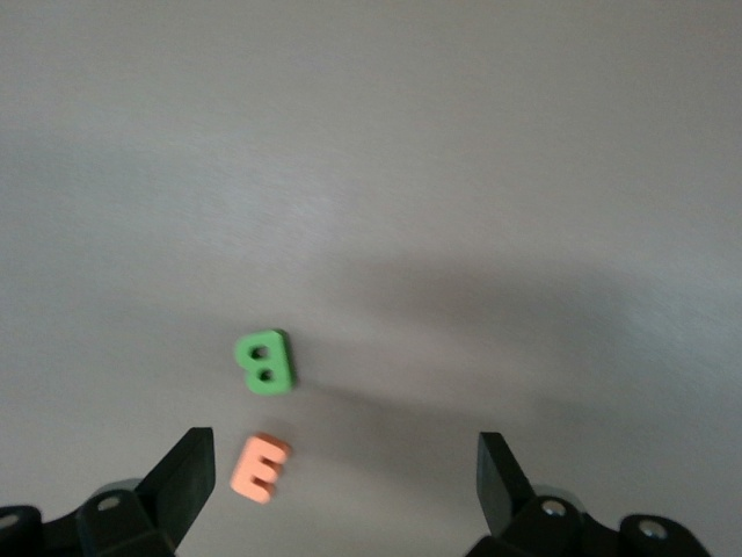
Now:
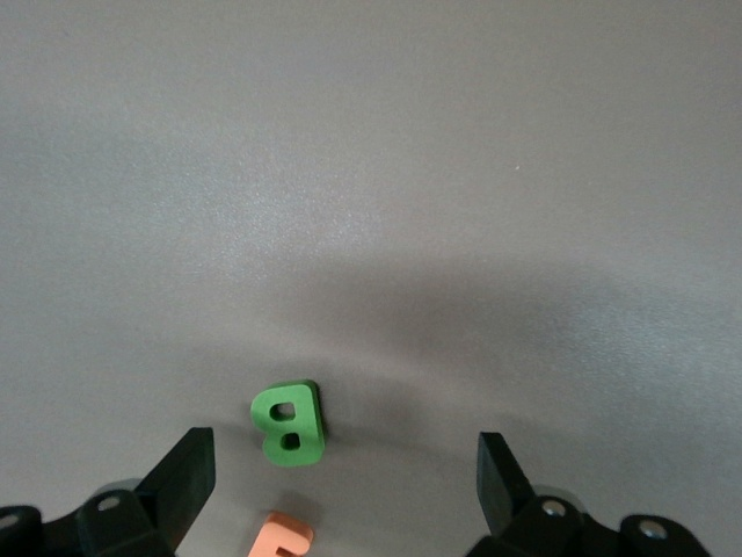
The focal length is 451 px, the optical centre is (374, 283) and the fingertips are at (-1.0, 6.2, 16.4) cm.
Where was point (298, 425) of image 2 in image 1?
[272, 363]
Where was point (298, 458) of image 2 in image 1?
[274, 389]
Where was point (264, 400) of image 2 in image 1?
[243, 344]
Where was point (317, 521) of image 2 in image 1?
[292, 437]
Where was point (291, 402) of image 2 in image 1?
[266, 345]
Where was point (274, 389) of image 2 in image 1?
[250, 336]
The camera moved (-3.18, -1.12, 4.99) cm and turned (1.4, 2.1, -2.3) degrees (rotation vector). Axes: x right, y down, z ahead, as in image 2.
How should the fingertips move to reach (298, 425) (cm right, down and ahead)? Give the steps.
Match in image 1: (272, 363)
Lens distortion: small
Without the rotation = (272, 363) rotated by (-1.4, -2.1, 2.3) degrees = (251, 371)
Parallax in y = 371 − 425 = -54 px
Pixels from centre = 371 − 283 = 88 px
Depth = (focal length × move down − pixels from centre × move ahead) ÷ parallax = (451 × (-1.12) − 88 × 4.99) ÷ (-54) = (-505.12 − 439.12) ÷ (-54) = -944.24 ÷ (-54) = 17.5 cm
Right of the camera = (x − centre x) × depth ÷ focal length = (298 − 374) × 17.5 ÷ 451 = -2.9 cm
Down from the camera = (y − centre y) × depth ÷ focal length = (425 − 283) × 17.5 ÷ 451 = 5.5 cm
Offset = (right, down, depth) − fingertips = (-2.9, 5.5, 17.5) − (-1.0, 6.2, 16.4) = (-1.9, -0.7, 1.1) cm
Is that point where the fingertips would close? maybe
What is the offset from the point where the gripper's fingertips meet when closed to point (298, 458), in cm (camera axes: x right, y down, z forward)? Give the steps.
Match in image 1: (274, 389)
Lens distortion: small
Without the rotation = (274, 389) rotated by (-1.4, -2.1, 2.3) degrees = (251, 397)
Parallax in y = 397 − 458 = -61 px
Pixels from centre = 397 − 283 = 114 px
Depth = (focal length × move down − pixels from centre × move ahead) ÷ parallax = (451 × (-1.12) − 114 × 4.99) ÷ (-61) = (-505.12 − 568.86) ÷ (-61) = -1073.98 ÷ (-61) = 17.6 cm
Right of the camera = (x − centre x) × depth ÷ focal length = (298 − 374) × 17.6 ÷ 451 = -3.0 cm
Down from the camera = (y − centre y) × depth ÷ focal length = (458 − 283) × 17.6 ÷ 451 = 6.8 cm
Offset = (right, down, depth) − fingertips = (-3.0, 6.8, 17.6) − (-1.0, 6.2, 16.4) = (-2.0, 0.6, 1.2) cm
Is that point where the fingertips would close? maybe
